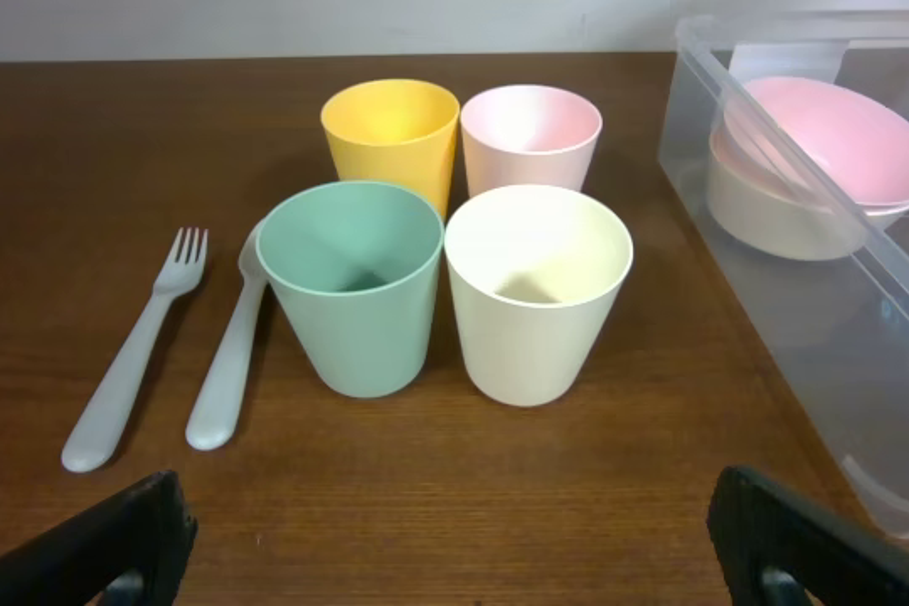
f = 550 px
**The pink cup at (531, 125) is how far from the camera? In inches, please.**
Estimated at 13.1 inches.

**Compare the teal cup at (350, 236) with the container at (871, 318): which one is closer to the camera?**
It's the container.

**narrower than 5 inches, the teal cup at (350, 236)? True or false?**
true

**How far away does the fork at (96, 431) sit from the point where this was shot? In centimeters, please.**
Looks like 25.0 centimeters.

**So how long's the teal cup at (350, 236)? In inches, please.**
Somewhere around 3.8 inches.

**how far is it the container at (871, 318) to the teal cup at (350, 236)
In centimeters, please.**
22.5 centimeters or so.

